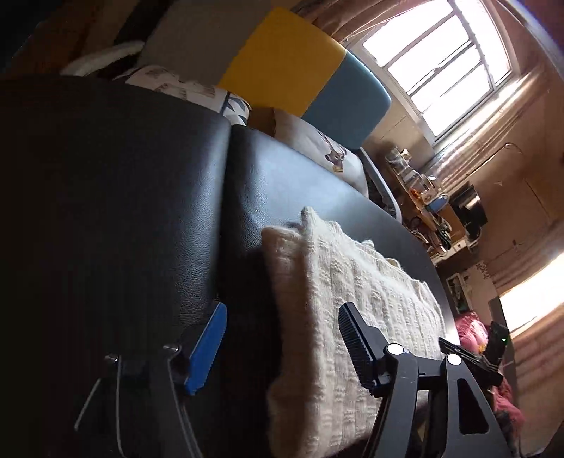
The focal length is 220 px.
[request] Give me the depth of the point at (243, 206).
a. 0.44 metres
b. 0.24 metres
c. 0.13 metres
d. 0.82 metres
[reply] b.
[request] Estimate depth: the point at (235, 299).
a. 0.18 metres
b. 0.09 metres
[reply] a.
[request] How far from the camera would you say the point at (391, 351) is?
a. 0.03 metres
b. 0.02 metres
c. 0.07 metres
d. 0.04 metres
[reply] c.
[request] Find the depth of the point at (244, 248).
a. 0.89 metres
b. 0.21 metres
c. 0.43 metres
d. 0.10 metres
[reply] b.
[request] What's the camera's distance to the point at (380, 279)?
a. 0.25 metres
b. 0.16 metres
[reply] a.
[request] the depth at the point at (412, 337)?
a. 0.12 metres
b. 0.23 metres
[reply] b.
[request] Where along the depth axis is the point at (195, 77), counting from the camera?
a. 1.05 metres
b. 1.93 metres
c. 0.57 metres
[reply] c.
